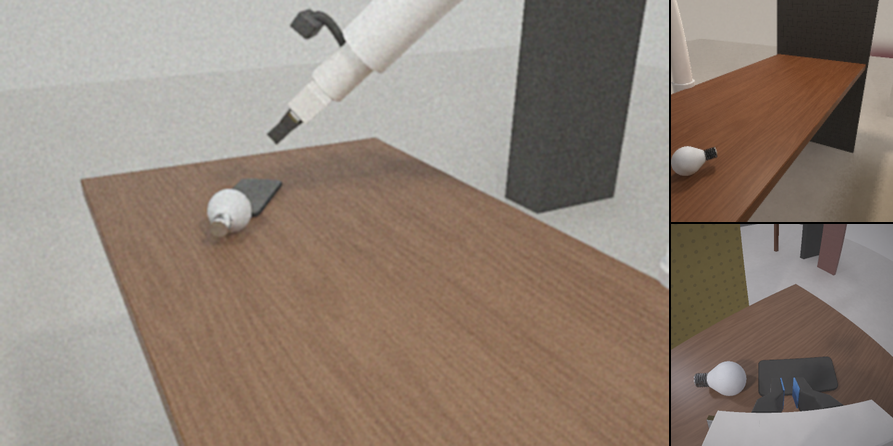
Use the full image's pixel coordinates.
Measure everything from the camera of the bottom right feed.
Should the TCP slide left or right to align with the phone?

Right.

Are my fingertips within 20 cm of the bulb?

Yes.

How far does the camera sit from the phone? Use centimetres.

27.1 cm.

